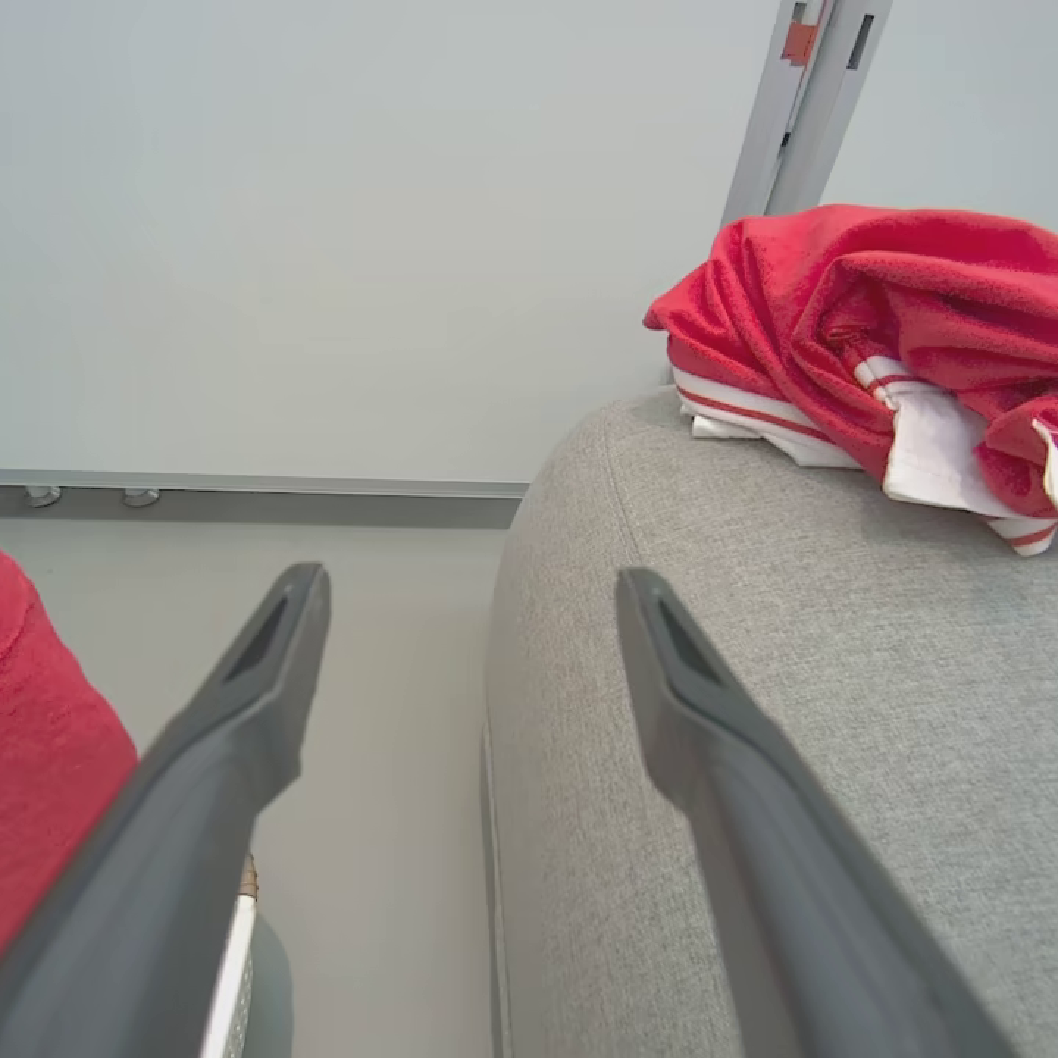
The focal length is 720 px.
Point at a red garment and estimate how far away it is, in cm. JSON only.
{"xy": [966, 296], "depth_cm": 23.9}
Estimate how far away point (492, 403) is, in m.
0.701
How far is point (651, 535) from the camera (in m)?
0.311
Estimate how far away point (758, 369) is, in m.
0.315
